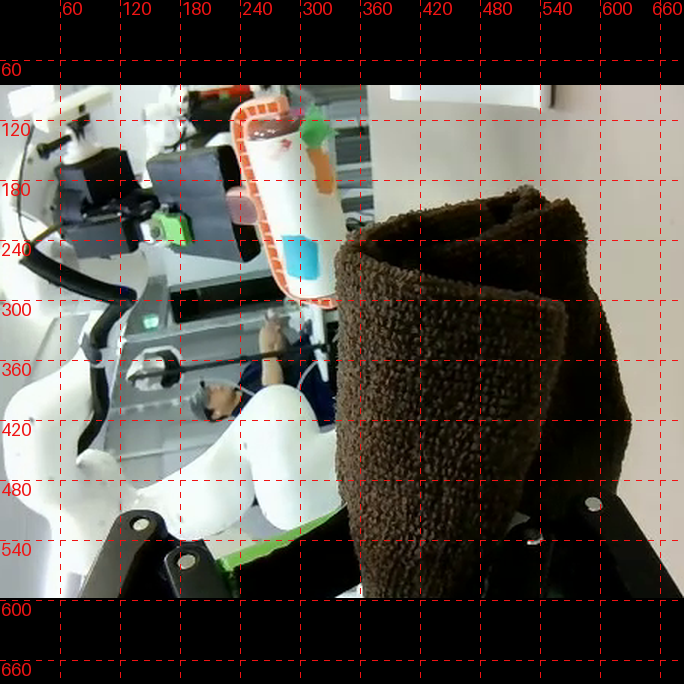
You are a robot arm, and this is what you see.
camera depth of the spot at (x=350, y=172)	217.1 centimeters
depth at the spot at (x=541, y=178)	36.9 centimeters
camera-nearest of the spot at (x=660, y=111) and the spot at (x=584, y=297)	The spot at (x=584, y=297)
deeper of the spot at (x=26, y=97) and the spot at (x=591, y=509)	The spot at (x=26, y=97)
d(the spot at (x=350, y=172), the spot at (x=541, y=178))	189.1 centimeters
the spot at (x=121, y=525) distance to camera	10.8 centimeters
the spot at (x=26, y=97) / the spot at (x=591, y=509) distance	457.3 centimeters
